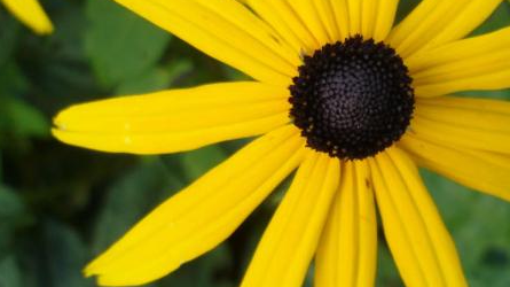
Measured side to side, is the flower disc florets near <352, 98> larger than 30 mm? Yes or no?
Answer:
No.
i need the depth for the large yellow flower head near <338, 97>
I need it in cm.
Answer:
About 17.9 cm.
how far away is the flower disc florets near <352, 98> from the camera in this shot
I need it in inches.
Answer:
Around 7.0 in.
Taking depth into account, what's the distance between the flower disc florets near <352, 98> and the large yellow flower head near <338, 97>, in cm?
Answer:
About 0.2 cm, straight-line.
